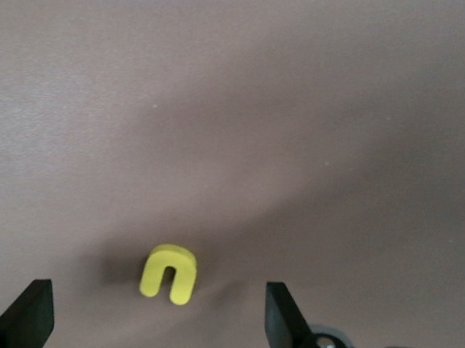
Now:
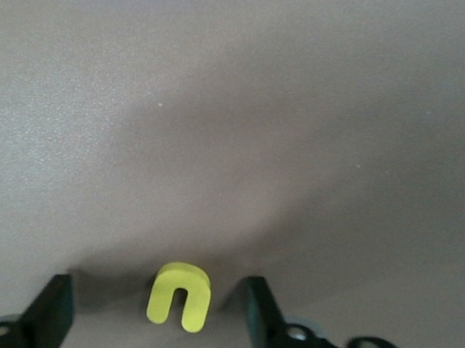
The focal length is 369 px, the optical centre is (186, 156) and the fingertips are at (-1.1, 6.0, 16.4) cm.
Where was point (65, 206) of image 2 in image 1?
[69, 194]
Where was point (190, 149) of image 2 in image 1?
[181, 146]
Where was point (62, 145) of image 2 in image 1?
[67, 140]
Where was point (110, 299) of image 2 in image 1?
[108, 275]
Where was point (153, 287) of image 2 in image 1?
[146, 265]
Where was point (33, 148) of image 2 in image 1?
[42, 142]
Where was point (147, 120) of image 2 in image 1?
[143, 119]
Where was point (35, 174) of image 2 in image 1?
[43, 165]
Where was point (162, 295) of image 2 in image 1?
[153, 272]
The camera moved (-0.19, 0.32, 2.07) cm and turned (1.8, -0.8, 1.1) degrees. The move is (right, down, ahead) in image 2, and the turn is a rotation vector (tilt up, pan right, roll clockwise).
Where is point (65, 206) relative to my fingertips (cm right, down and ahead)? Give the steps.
Match in image 1: (69, 194)
Lens distortion: small
Without the rotation = (69, 194) rotated by (-1.8, 0.8, -1.1) degrees = (75, 208)
Shift in x = 75 − 65 = 10 px
Pixels from centre = 75 − 186 = -111 px
Depth = (focal length × move right − pixels from centre × move ahead) / shift = (369 × (-0.19) − (-111) × 2.07) / 10 = (-70.11 − (-229.77)) / 10 = 159.66 / 10 = 16.0 cm
Right of the camera = (x − centre x) × depth / focal length = (65 − 186) × 16.0 / 369 = -5.2 cm
Down from the camera = (y − centre y) × depth / focal length = (206 − 156) × 16.0 / 369 = 2.2 cm
From the fingertips = (right, down, depth) − fingertips = (-5.2, 2.2, 16.0) − (-1.1, 6.0, 16.4) = (-4.1, -3.8, -0.4) cm
Would the fingertips close on that exact spot? no
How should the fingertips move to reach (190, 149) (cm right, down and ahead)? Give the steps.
Match in image 1: (181, 146)
Lens distortion: small
Without the rotation = (181, 146) rotated by (-1.8, 0.8, -1.1) degrees = (186, 158)
Shift in y = 158 − 149 = 9 px, too small to triangulate
Depth by eye ≈ 14.7 cm
Right of the camera = (x − centre x) × depth / focal length = (190 − 186) × 14.7 / 369 = 0.2 cm
Down from the camera = (y − centre y) × depth / focal length = (149 − 156) × 14.7 / 369 = -0.3 cm
From the fingertips = (right, down, depth) − fingertips = (0.2, -0.3, 14.7) − (-1.1, 6.0, 16.4) = (1.3, -6.3, -1.7) cm
Would the fingertips close on that exact spot? no
